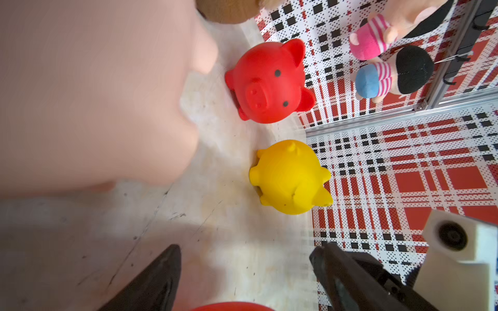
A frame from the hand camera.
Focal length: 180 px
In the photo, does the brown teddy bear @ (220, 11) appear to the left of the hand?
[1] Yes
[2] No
[1] Yes
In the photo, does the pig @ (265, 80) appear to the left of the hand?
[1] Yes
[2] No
[2] No
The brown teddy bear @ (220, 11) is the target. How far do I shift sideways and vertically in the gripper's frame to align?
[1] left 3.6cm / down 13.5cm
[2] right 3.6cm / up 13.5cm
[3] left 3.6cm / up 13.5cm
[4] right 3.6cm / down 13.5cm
[3] left 3.6cm / up 13.5cm
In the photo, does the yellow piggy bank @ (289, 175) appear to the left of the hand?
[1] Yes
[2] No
[2] No
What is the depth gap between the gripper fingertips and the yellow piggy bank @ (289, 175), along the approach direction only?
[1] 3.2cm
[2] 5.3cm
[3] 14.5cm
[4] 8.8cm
[3] 14.5cm
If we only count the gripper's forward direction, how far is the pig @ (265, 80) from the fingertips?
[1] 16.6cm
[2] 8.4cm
[1] 16.6cm
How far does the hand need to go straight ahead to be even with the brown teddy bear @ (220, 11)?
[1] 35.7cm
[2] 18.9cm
[2] 18.9cm
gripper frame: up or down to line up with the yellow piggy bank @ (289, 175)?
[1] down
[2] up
[1] down
